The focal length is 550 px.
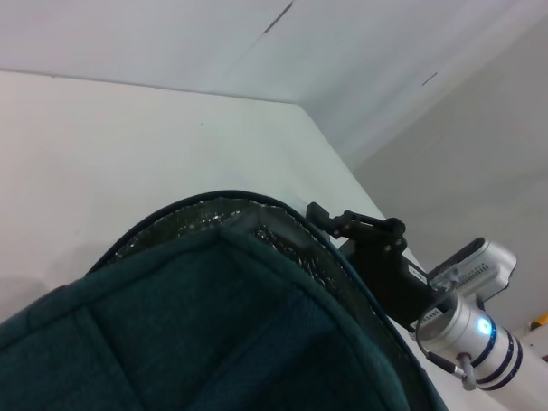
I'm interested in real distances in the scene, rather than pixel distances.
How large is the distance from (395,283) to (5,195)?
338 mm

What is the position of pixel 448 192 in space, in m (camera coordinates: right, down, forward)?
(0.520, -0.038, 1.651)

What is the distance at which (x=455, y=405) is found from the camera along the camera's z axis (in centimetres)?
67.2

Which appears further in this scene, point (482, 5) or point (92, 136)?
point (482, 5)

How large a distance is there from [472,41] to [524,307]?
33.07 inches

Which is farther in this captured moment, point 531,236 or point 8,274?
point 531,236

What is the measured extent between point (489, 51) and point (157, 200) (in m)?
1.187

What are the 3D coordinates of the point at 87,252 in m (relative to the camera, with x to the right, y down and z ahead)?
(-0.133, 0.034, 0.392)

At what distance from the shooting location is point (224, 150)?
624 millimetres

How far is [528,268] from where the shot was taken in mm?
1608

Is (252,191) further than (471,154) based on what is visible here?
No

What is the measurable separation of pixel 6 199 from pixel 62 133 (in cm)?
9.5

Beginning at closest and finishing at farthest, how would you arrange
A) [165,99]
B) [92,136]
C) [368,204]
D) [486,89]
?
[92,136], [165,99], [368,204], [486,89]

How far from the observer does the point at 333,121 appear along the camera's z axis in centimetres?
110.4

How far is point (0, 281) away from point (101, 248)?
0.278 feet

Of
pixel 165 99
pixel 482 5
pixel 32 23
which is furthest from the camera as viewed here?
pixel 482 5

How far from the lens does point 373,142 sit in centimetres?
154.4

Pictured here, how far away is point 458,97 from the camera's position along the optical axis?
5.205 feet

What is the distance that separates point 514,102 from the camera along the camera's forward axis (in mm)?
1531

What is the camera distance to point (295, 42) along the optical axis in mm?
692

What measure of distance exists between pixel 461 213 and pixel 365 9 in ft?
3.465

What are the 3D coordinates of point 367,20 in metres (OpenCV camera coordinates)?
(0.128, -0.255, 0.765)

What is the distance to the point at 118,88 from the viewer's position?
0.538m
